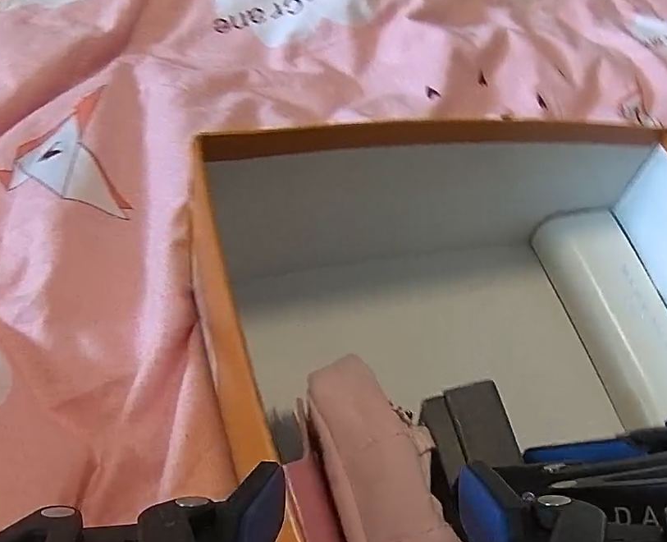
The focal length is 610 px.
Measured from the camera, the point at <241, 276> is 0.341 metres away.
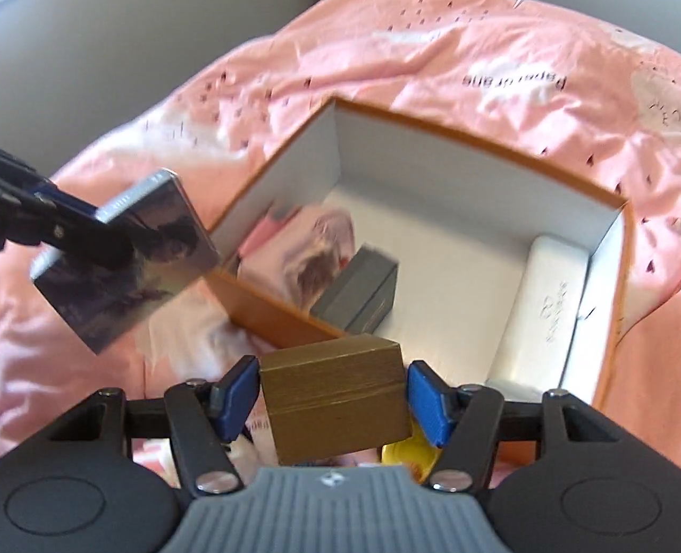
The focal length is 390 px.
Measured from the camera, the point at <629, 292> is 0.299 metres away.
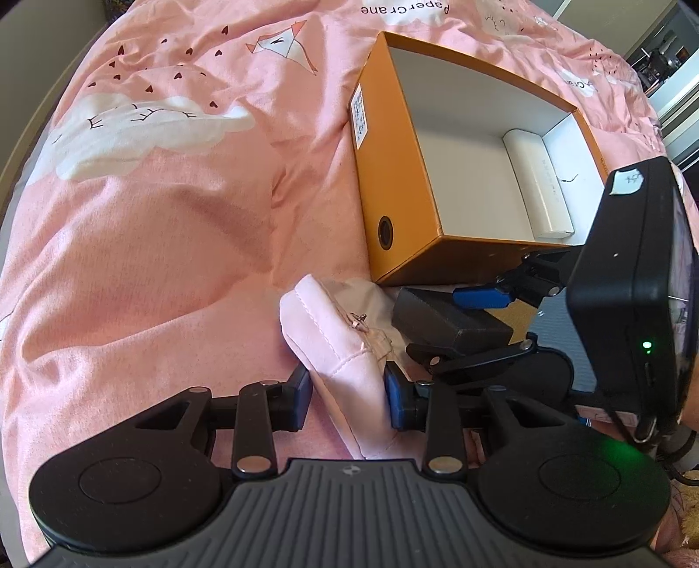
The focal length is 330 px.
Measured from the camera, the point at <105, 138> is 0.169 metres away.
